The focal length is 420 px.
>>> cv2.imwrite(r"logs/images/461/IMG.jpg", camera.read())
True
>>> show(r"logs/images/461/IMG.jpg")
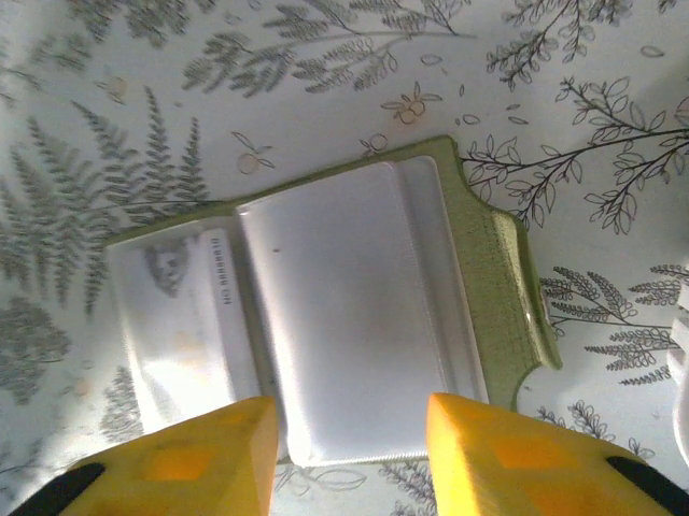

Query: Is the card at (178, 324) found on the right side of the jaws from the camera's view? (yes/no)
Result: No.
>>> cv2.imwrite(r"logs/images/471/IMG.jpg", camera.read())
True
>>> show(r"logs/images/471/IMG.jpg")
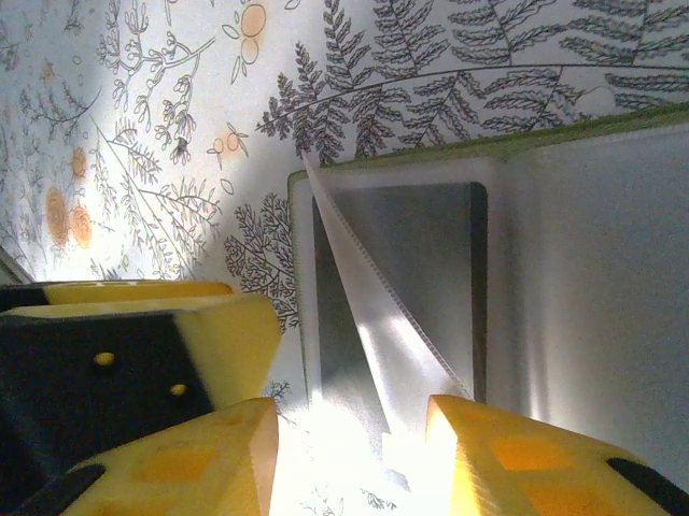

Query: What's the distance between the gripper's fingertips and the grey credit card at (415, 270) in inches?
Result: 1.6 inches.
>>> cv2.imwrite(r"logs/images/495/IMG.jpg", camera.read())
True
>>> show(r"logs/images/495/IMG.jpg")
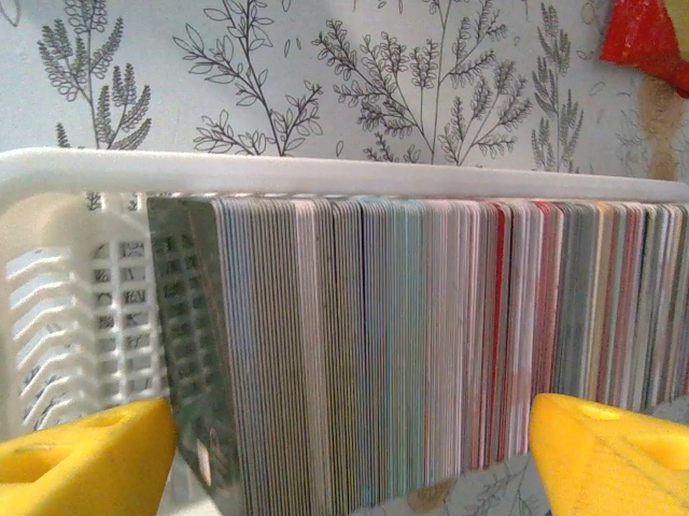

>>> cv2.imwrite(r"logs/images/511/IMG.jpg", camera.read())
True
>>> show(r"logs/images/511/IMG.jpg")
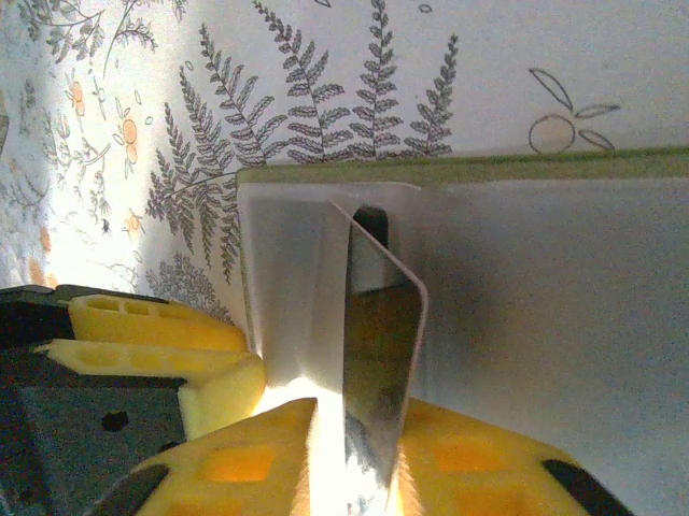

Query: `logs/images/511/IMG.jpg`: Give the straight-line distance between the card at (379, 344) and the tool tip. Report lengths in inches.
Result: 0.8 inches.
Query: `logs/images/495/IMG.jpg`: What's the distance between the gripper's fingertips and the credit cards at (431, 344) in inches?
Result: 1.3 inches.
